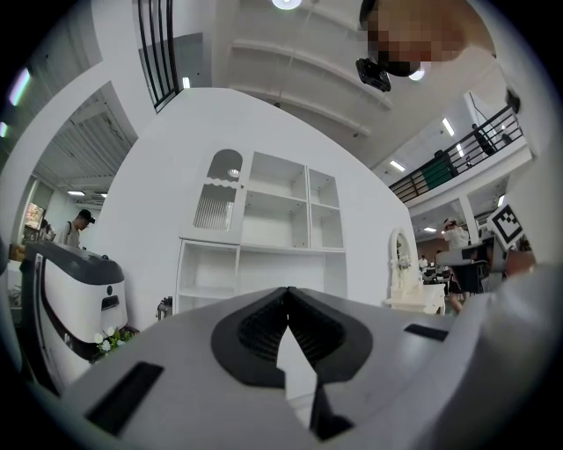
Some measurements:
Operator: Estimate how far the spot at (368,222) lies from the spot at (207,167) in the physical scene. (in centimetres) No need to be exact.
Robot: About 157 cm, straight-line.
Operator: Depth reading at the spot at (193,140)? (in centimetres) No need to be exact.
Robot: Roughly 104 cm.
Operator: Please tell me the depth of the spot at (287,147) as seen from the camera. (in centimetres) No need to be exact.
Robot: 133 cm or so.
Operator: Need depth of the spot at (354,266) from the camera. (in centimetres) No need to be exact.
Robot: Depth: 112 cm.
